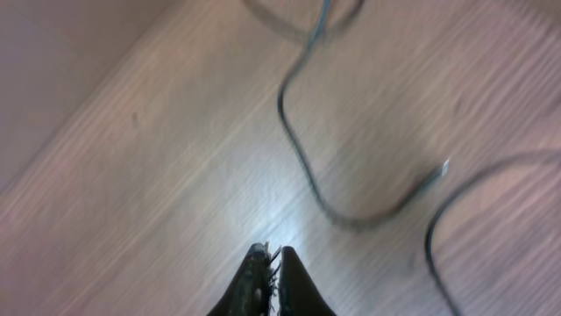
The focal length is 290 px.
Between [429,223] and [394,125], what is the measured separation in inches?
3.87

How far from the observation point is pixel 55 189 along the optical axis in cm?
32.7

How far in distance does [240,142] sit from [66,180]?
0.212 metres

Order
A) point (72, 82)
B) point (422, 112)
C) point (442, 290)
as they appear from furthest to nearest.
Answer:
point (72, 82)
point (422, 112)
point (442, 290)

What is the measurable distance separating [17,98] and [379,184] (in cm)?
35.7

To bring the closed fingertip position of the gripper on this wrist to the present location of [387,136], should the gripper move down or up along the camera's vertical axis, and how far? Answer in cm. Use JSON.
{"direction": "up", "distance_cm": 5.5}

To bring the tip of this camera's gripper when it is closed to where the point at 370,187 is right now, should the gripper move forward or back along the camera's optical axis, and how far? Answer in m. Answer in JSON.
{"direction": "forward", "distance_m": 0.180}

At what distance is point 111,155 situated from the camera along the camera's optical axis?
12.70 inches

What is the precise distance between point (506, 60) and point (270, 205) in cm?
27.2

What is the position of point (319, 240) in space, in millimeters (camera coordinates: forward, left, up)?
(275, -40, -81)

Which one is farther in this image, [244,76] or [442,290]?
[244,76]

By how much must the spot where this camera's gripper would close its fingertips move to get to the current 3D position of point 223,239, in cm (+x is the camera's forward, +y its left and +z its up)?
(19.4, 5.5, -4.9)

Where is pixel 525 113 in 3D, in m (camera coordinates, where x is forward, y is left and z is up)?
(0.265, -0.233, 0.040)

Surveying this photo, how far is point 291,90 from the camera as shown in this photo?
303 mm

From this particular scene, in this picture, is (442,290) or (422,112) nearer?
(442,290)

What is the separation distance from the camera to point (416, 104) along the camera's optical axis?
0.921 feet

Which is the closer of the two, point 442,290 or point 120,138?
point 442,290

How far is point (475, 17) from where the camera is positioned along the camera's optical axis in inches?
11.25

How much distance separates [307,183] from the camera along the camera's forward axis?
285mm

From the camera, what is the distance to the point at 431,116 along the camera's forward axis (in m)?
0.277

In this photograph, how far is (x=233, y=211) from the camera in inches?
11.48

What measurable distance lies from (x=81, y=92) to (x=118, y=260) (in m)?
0.189

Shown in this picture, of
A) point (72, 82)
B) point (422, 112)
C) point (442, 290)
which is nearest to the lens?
point (442, 290)

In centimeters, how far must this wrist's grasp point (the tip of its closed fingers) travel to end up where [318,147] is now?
20.4

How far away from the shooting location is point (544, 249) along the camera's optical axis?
0.245 m

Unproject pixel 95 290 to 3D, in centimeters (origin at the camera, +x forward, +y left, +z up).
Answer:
(30.0, 19.5, -14.3)

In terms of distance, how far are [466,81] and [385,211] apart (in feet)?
0.499
